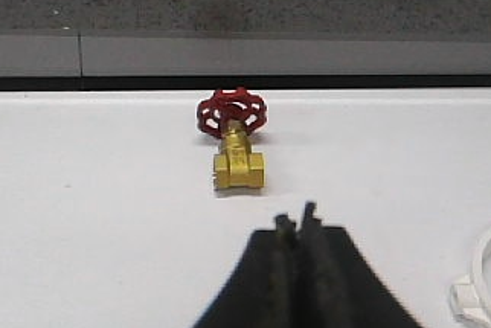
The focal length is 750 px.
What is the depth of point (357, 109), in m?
0.620
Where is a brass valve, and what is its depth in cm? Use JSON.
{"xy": [240, 168], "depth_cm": 51.1}
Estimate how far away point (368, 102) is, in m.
0.630
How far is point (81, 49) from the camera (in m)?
0.591
